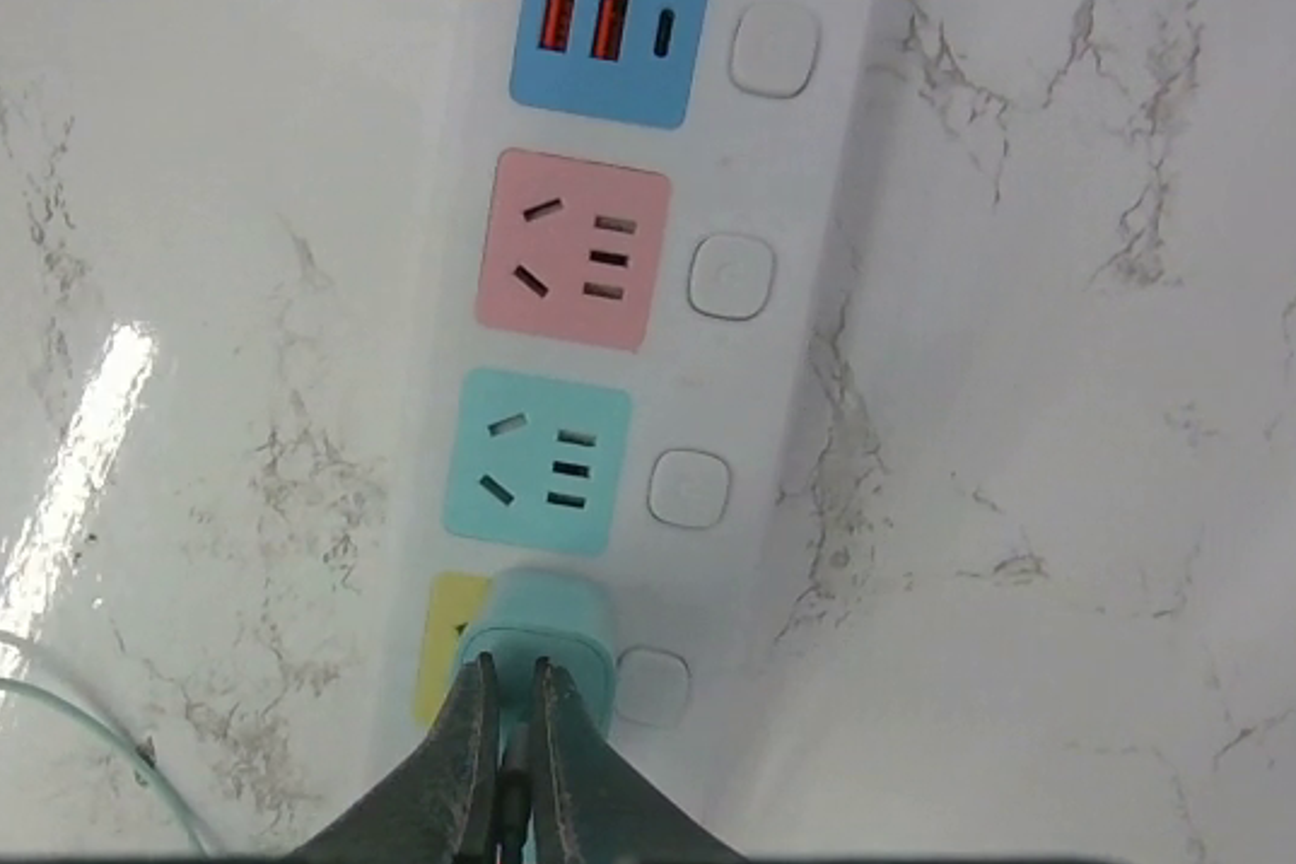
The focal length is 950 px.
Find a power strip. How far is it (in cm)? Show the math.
Pixel: (640, 162)
Endpoints: (422, 344), (793, 395)
Span in the image = √((793 − 422)² + (395 − 344)²) = 374 px
Physical span ≈ 8.5 cm
Depth = focal length × physical span ÷ span in the image = 950 × 8.5 ÷ 374 = 21.6 cm
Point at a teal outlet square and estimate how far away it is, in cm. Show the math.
Pixel: (539, 454)
Endpoints: (522, 545), (551, 378)
Span in the image = √((551 − 522)² + (545 − 378)²) = 169 px
Physical span ≈ 3.9 cm
Depth = focal length × physical span ÷ span in the image = 950 × 3.9 ÷ 169 = 21.9 cm
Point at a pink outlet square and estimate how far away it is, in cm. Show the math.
Pixel: (575, 225)
Endpoints: (558, 339), (587, 163)
Span in the image = √((587 − 558)² + (339 − 163)²) = 178 px
Physical span ≈ 3.8 cm
Depth = focal length × physical span ÷ span in the image = 950 × 3.8 ÷ 178 = 20.3 cm
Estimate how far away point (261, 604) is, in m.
0.23
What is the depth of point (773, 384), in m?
0.21
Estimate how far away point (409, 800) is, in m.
0.10
